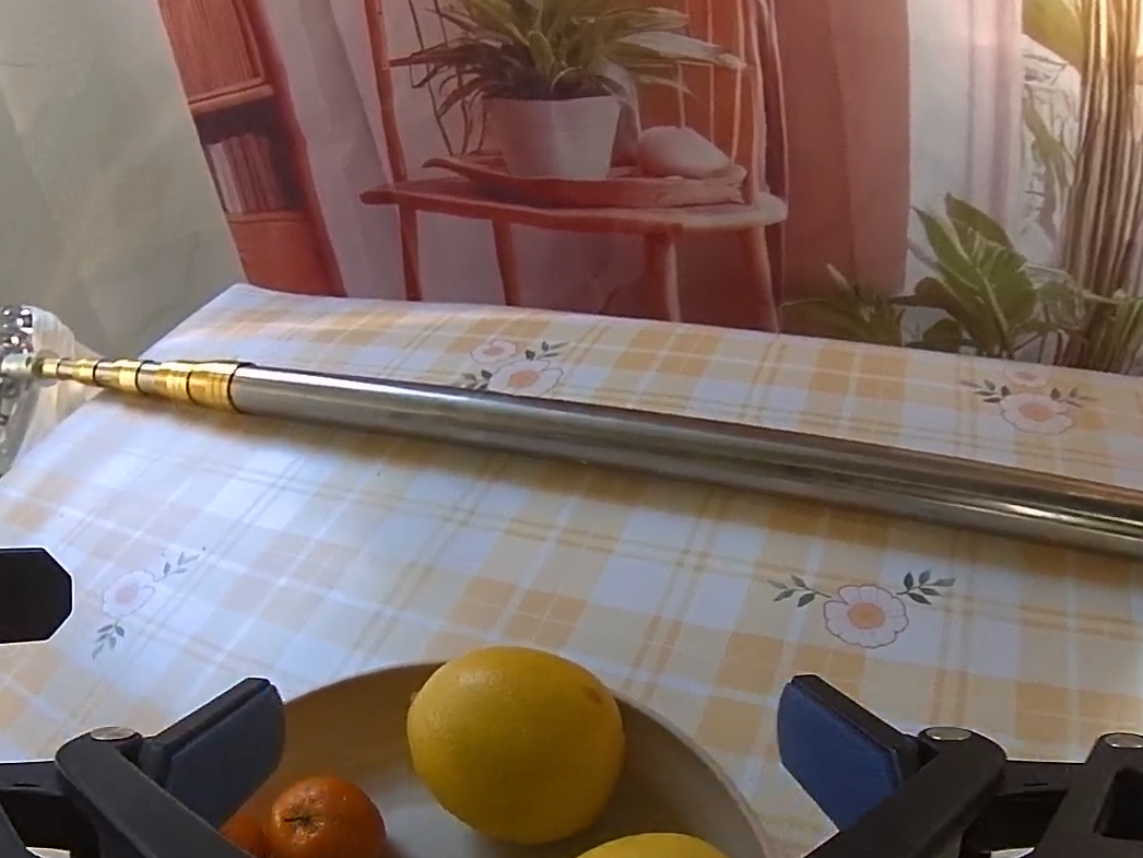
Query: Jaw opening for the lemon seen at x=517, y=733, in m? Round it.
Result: 0.06 metres
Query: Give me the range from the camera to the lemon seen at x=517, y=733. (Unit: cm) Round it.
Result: 20 centimetres
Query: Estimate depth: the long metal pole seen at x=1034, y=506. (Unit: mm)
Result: 271 millimetres
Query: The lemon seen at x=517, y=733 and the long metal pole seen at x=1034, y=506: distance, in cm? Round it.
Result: 22 centimetres
